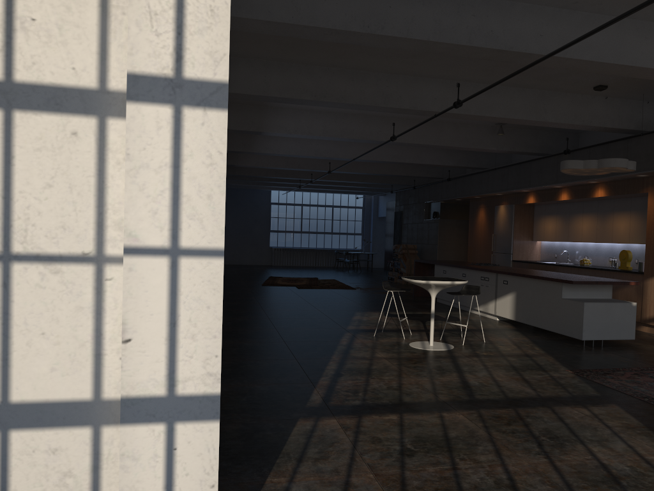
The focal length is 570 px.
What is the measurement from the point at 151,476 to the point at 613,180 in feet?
34.0

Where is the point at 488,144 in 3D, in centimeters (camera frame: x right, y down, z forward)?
(294, -244, 1212)

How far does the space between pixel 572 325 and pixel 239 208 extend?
66.7ft

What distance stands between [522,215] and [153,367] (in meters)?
13.0

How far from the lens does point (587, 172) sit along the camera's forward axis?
30.1 feet

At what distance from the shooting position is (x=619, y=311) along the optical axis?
8332mm

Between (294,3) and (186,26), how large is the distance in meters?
3.28

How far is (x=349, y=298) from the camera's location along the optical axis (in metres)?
13.8

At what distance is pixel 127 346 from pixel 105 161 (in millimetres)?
789

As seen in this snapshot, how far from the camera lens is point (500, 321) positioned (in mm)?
10565

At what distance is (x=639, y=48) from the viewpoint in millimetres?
6207

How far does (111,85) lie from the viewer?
2404 millimetres

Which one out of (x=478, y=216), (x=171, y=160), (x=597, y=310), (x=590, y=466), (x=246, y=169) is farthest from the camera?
(x=246, y=169)

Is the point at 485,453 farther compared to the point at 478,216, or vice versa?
the point at 478,216

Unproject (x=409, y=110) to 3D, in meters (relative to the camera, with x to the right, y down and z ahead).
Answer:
(0.90, -2.27, 8.75)

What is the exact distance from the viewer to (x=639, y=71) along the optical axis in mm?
6384

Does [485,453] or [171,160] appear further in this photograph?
[485,453]

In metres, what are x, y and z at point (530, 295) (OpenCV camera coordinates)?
(3.03, 0.63, 9.56)

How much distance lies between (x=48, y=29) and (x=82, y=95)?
29cm

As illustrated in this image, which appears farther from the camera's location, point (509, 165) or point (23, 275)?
point (509, 165)

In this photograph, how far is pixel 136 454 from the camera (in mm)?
2368

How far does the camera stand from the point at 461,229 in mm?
17815

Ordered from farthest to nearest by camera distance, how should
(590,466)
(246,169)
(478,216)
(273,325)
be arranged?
(246,169) > (478,216) > (273,325) > (590,466)
